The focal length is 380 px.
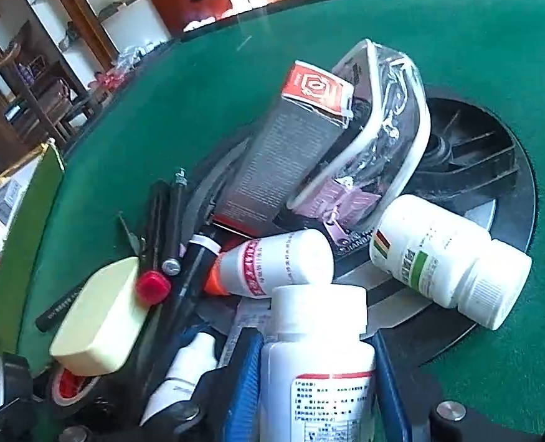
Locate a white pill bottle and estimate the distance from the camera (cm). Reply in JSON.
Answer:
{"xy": [319, 390], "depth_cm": 9.3}

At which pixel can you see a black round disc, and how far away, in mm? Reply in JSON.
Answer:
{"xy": [484, 178], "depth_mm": 155}

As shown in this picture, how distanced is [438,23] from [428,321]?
308 millimetres

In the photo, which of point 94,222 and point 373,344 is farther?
point 94,222

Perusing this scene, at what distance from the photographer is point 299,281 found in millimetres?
156

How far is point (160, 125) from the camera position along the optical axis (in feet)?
1.304

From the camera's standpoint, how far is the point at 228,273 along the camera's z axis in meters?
0.173

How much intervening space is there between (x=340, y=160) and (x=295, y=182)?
2.8 centimetres

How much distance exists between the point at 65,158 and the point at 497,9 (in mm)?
552

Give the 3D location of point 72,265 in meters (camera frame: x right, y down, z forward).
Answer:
(-0.169, 0.035, 0.290)

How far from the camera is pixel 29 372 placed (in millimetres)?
180

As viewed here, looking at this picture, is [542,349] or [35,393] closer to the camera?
[542,349]

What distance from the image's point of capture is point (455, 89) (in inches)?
9.23

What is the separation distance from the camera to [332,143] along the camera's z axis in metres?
0.144

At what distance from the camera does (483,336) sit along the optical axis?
127 millimetres

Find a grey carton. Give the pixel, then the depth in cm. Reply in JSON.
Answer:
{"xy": [285, 141], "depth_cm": 15.1}

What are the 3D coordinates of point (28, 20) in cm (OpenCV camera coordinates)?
(-208.1, -167.5, 240.3)

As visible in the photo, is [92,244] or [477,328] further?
[92,244]

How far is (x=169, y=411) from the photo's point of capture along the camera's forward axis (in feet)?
0.259

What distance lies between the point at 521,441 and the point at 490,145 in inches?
5.43
